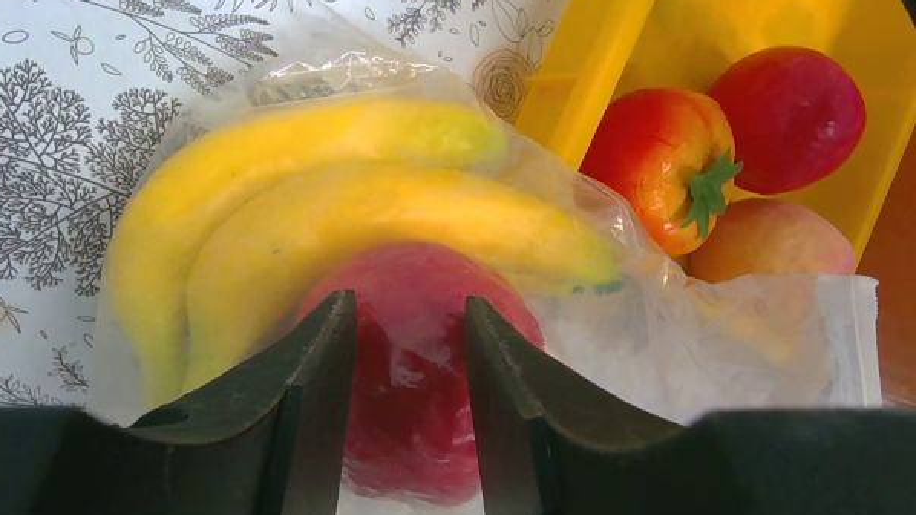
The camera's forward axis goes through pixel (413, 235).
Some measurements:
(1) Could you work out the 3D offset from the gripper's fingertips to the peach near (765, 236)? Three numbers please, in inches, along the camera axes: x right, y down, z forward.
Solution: (7.5, -0.7, 6.8)
